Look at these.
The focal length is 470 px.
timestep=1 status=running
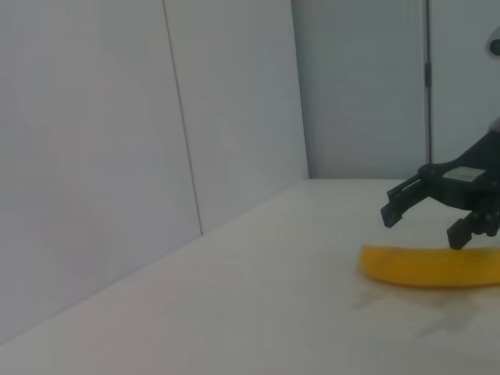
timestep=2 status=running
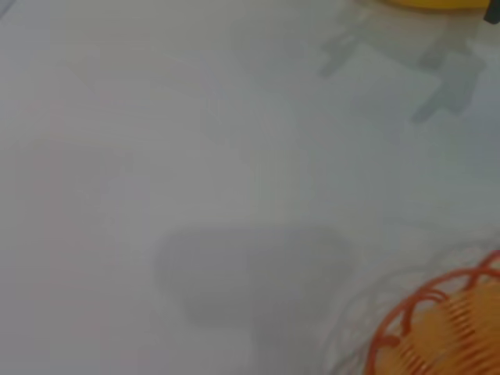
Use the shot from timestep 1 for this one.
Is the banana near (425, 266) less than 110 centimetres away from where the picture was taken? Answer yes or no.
Yes
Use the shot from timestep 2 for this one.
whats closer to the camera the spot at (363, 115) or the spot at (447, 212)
The nearer one is the spot at (447, 212).
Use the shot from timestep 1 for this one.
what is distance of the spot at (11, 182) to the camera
47.9 centimetres, roughly.
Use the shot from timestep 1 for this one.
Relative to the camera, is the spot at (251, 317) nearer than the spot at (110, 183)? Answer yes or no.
Yes
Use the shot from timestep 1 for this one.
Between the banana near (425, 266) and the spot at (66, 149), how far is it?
Approximately 39.7 centimetres.
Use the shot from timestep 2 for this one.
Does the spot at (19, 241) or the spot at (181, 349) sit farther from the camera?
The spot at (19, 241) is further.
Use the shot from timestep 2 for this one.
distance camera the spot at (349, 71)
Maybe 34.8 centimetres.
